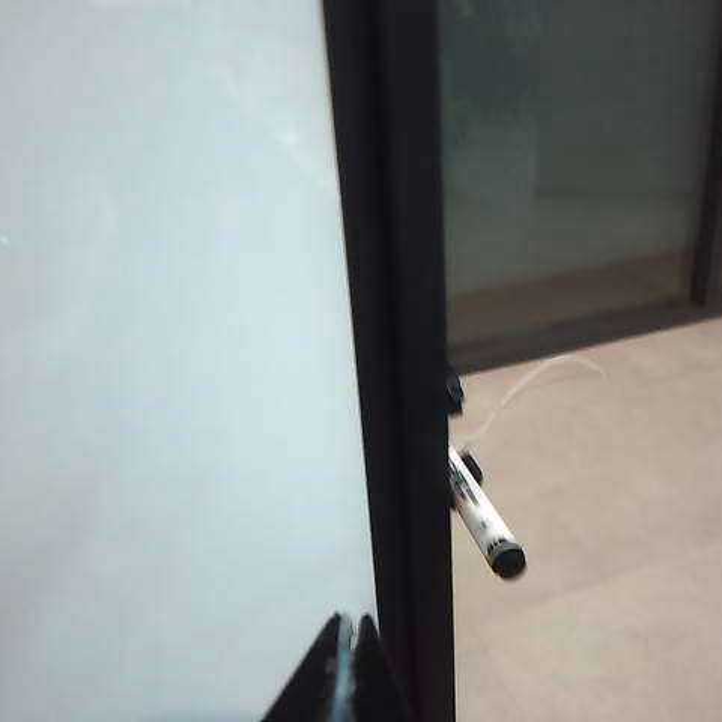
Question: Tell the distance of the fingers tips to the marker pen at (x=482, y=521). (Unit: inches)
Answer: around 8.3 inches

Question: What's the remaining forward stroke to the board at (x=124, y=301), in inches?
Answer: around 6.2 inches

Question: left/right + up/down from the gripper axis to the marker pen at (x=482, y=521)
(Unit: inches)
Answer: right by 1.4 inches and down by 5.4 inches

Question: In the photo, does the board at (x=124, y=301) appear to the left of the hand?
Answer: yep

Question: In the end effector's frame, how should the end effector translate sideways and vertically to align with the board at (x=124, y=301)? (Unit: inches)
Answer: left by 3.9 inches and down by 1.2 inches

